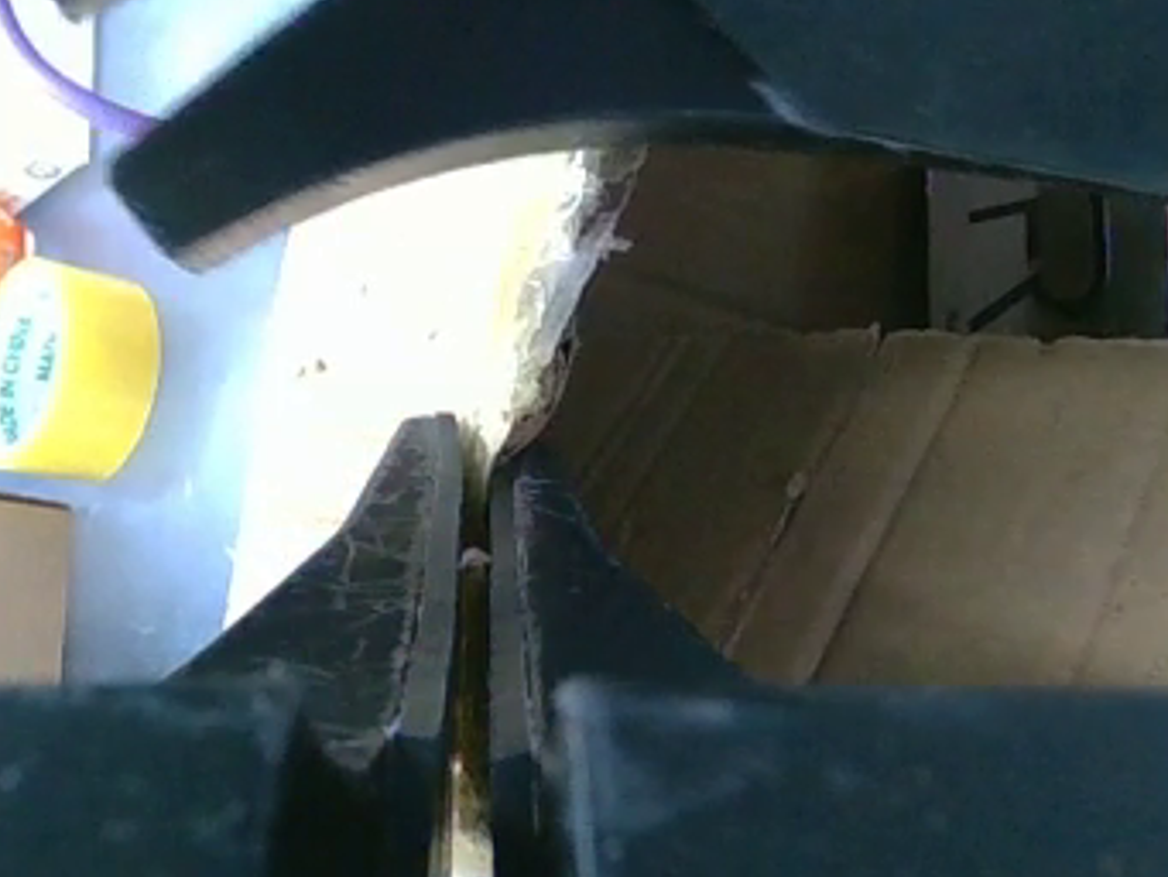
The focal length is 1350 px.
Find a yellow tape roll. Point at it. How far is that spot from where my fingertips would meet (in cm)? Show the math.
Where the fingertips would meet: pixel (480, 462), depth ≈ 14.9 cm
Yellow tape roll: pixel (63, 368), depth ≈ 54.1 cm
Forward = object depth - fingertip depth = 54.1 - 14.9 = 39.2 cm
Right of the fingertips ≈ -17.6 cm
Down from the fingertips ≈ 1.0 cm
Straight-line distance = √(forward² + right² + down²) = √(39.2² + (-17.6)² + 1.0²) = 43.0 cm
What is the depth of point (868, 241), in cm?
24.5
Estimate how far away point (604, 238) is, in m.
0.132
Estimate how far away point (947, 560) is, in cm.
13.0
